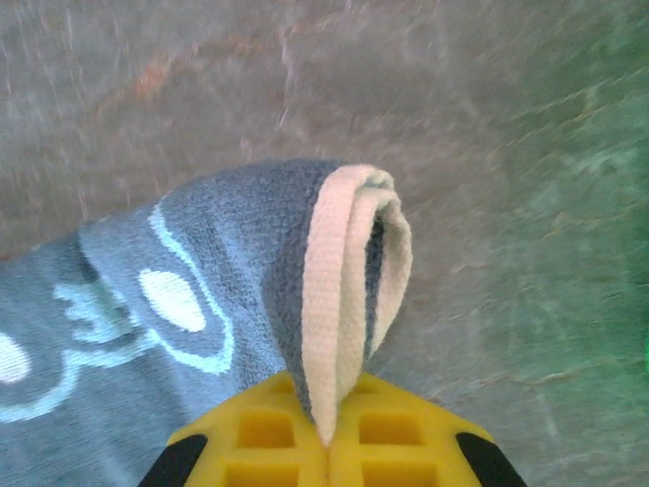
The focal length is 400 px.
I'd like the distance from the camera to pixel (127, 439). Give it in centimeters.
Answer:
15.9
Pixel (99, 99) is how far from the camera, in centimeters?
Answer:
17.6
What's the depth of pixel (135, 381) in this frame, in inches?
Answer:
6.1
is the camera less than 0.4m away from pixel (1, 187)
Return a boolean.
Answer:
true
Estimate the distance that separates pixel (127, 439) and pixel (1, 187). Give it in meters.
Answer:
0.125
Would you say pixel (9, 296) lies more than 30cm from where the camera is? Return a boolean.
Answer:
false
